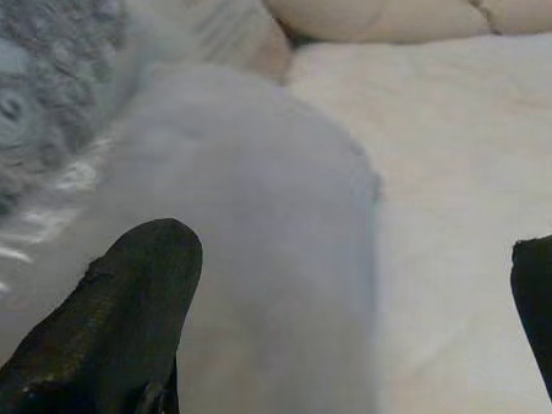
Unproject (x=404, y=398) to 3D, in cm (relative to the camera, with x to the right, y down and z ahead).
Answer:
(8.4, 12.5, 31.6)

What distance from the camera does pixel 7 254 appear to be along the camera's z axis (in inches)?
8.70

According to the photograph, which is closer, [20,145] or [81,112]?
[20,145]

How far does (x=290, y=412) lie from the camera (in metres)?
0.216

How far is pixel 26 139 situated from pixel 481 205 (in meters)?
0.411

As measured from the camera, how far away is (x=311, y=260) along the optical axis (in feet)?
0.888

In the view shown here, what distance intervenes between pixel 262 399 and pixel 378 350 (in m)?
0.160

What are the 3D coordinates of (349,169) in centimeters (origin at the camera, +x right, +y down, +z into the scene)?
(5.7, -2.9, 38.5)

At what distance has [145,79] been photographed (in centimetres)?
44.8

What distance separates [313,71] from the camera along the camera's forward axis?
35.69 inches

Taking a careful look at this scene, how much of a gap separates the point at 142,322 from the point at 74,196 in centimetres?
19.1

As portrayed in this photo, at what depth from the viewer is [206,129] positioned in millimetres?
308

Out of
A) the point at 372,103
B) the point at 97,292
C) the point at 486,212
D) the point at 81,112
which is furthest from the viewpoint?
the point at 372,103

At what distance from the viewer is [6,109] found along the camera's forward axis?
0.311 metres

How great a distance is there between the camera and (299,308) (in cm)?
24.4

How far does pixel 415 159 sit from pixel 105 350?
0.568 meters

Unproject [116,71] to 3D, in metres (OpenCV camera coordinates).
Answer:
(-0.132, -0.113, 0.427)

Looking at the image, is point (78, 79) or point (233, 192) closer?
point (233, 192)

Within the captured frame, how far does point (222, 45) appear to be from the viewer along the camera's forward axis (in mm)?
676

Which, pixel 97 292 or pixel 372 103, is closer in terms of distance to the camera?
pixel 97 292

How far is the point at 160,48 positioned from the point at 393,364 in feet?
1.228

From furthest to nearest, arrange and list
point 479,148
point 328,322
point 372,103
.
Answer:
point 372,103 → point 479,148 → point 328,322

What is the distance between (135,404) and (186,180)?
0.662ft
